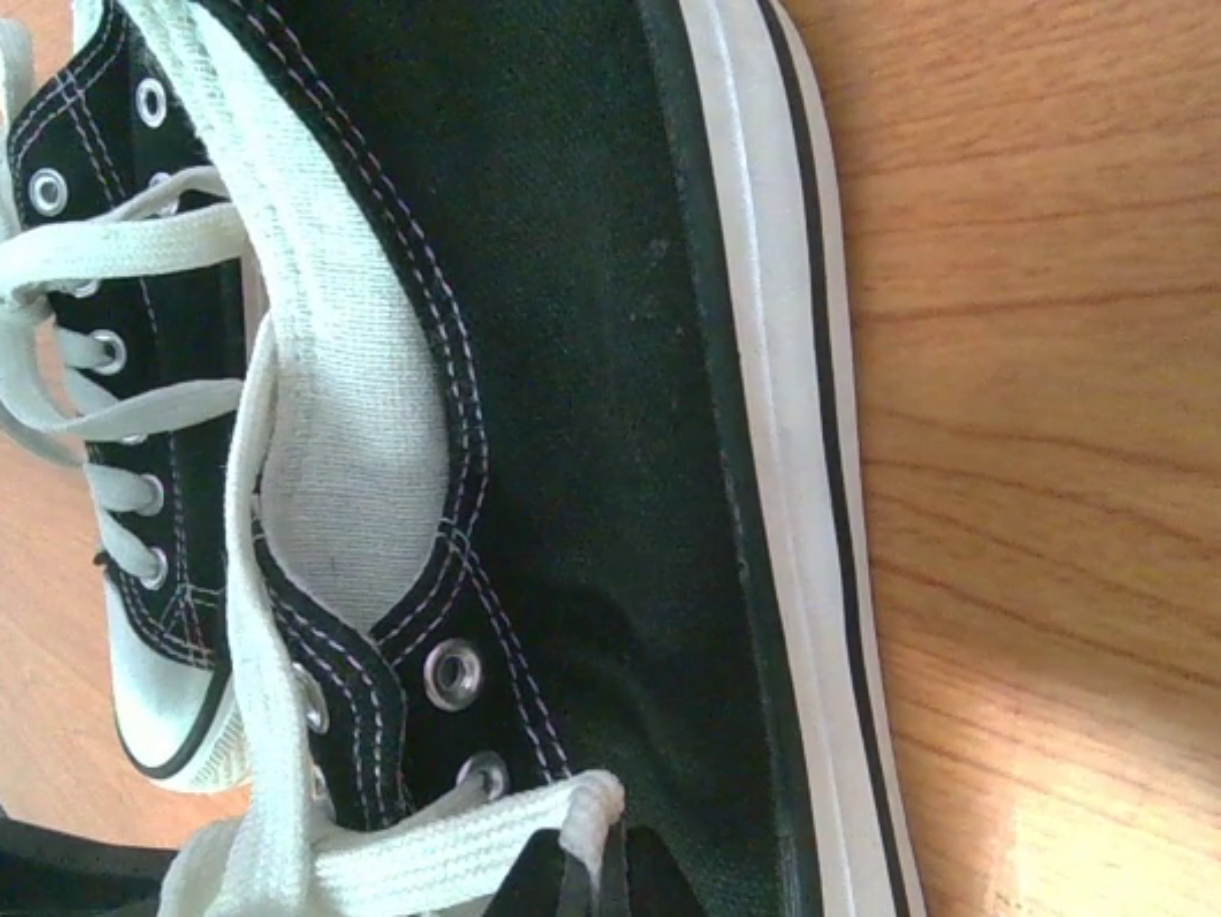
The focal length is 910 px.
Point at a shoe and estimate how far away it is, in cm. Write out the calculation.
Location: (150, 344)
Edges: (67, 64), (189, 789)
Size in the image = √((189 − 67)² + (789 − 64)²) = 735 px
True size ≈ 16.8 cm
Depth = focal length × true size ÷ size in the image = 910 × 16.8 ÷ 735 = 20.8 cm
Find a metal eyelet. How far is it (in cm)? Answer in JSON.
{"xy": [452, 667], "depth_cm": 12.6}
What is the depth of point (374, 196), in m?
0.11
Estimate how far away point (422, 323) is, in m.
0.12
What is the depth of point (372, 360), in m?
0.12
